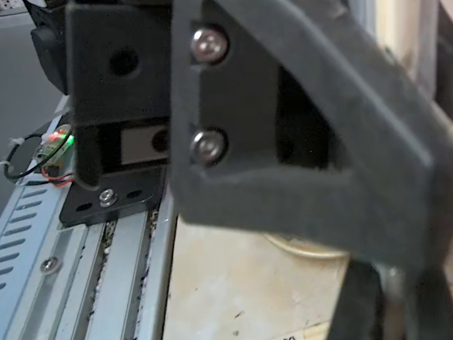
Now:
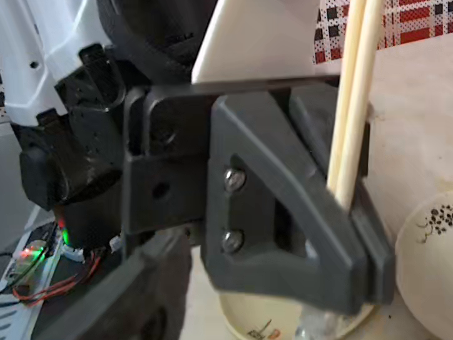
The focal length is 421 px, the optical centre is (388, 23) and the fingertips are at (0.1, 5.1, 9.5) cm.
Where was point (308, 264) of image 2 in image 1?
[333, 177]
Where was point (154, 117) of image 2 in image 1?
out of view
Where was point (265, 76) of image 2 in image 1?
out of view
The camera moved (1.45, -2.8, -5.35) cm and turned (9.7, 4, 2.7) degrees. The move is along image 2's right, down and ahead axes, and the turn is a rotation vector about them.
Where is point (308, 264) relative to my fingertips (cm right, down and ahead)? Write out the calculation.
Same point in image 1: (333, 177)
Lens distortion: small
With the camera's turn undone = (333, 177) rotated by (-9.7, -4, -2.7) degrees = (307, 270)
Disparity in y = 270 - 264 = 6 px, too small to triangulate
Depth by eye ≈ 13.1 cm
Right of the camera ≈ -2.5 cm
Down from the camera ≈ 7.0 cm
Offset = (right, down, depth) - fingertips = (-2.5, 7.0, 13.1) - (0.1, 5.1, 9.5) = (-2.6, 1.9, 3.6) cm
If I closed now, would that point be between the fingertips? no
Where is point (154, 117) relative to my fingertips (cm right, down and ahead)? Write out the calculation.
Same point in image 1: out of view, so can't triangulate
Depth by eye ≈ 14.7 cm
Right of the camera ≈ -8.2 cm
Down from the camera ≈ 3.1 cm
Offset = (right, down, depth) - fingertips = (-8.2, 3.1, 14.7) - (0.1, 5.1, 9.5) = (-8.3, -2.0, 5.2) cm
If I closed now, would that point be between the fingertips? no
